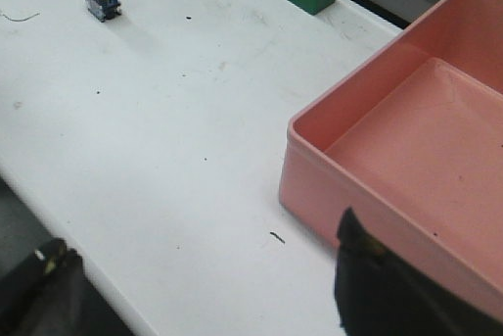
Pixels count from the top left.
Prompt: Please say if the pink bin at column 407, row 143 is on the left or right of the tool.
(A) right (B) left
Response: (A)

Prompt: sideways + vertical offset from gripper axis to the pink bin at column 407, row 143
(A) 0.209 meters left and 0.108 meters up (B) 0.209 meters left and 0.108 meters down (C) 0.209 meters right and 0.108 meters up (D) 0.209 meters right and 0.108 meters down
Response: (D)

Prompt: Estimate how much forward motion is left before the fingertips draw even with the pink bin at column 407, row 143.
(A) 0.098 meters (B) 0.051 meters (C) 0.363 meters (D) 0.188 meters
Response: (C)

